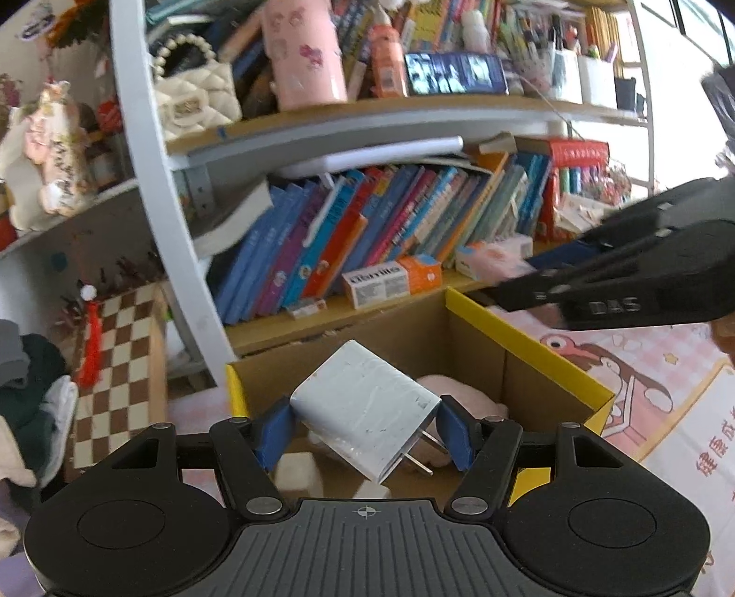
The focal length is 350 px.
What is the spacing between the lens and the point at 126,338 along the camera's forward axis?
0.379 meters

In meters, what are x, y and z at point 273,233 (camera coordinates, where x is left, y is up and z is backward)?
(0.138, 0.097, -0.500)

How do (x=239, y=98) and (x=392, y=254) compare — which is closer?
(x=239, y=98)

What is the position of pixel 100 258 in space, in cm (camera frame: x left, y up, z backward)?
(56.7, 9.4, -58.5)

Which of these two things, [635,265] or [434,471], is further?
[434,471]

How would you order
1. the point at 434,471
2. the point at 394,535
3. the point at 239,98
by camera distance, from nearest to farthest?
1. the point at 394,535
2. the point at 434,471
3. the point at 239,98

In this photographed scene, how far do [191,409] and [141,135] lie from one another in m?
0.358

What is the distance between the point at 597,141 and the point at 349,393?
0.844 m

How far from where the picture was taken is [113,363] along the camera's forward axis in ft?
1.167

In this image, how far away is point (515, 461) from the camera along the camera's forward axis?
3.00 inches

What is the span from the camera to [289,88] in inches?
14.00

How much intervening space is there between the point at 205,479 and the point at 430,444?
24.2 cm

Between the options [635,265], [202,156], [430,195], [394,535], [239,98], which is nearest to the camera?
[394,535]

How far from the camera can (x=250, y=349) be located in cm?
48.3

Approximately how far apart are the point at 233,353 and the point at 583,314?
461 millimetres

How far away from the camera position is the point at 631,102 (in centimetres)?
47.7

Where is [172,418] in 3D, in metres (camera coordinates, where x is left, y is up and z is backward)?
(0.268, -0.160, -0.405)

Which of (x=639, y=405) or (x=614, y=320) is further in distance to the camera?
(x=639, y=405)

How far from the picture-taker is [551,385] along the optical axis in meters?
0.246

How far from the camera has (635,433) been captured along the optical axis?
0.268m

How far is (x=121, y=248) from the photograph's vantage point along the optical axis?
1.945 feet

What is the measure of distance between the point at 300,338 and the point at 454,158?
0.383 m

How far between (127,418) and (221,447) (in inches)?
13.51
